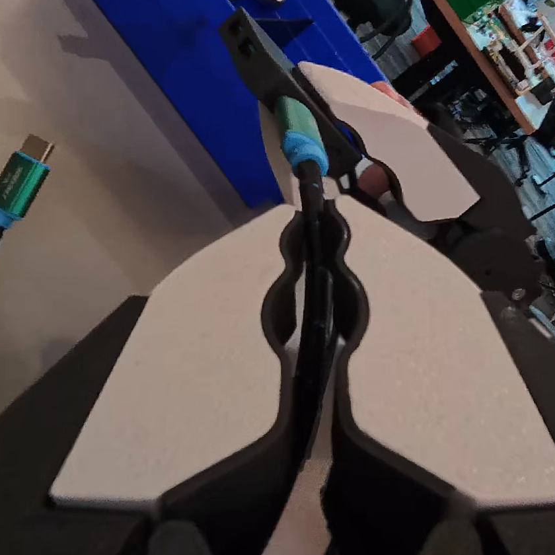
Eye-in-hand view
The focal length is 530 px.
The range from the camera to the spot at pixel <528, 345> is 81mm.
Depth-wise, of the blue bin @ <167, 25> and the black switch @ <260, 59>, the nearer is the black switch.
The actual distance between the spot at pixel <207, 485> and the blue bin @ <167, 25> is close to 416mm.
